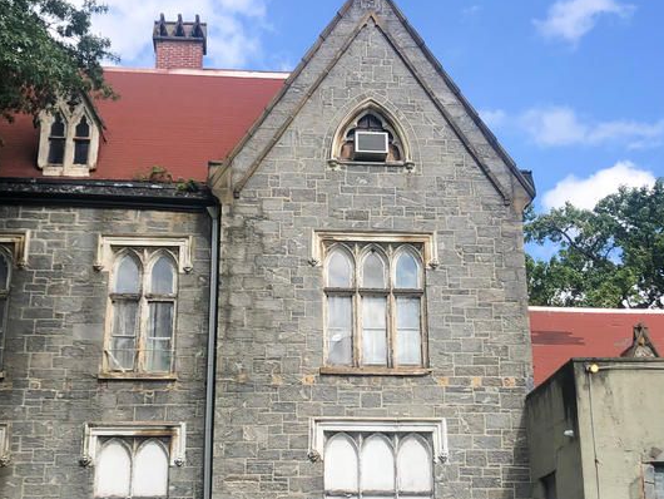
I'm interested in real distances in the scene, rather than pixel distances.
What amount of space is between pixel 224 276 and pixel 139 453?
3336 millimetres

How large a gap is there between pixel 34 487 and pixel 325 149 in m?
7.73

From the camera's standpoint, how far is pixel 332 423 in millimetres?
17903

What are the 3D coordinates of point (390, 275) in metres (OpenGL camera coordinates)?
(1.05, -0.47, -19.00)

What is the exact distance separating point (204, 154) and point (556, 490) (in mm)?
9069

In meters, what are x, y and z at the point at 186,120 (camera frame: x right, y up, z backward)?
(-2.98, 2.62, -21.76)

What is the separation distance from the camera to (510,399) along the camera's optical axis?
60.1 ft

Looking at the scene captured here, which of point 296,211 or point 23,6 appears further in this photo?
point 296,211

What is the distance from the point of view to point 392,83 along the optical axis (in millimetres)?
20082

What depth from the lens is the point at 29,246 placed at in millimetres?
18779

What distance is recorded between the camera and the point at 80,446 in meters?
17.7

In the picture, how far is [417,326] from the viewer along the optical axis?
18.8 meters

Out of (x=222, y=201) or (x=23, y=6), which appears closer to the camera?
(x=23, y=6)

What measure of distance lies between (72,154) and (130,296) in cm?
295

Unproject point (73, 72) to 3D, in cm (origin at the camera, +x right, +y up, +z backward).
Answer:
(-402, 275, -1663)

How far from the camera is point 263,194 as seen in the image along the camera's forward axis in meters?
19.1

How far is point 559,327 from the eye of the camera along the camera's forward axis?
2228 cm

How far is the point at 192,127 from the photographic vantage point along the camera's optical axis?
21.5 m

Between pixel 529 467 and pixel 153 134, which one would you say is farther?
pixel 153 134

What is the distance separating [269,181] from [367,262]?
2.30 m

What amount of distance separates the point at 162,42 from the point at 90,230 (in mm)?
8357
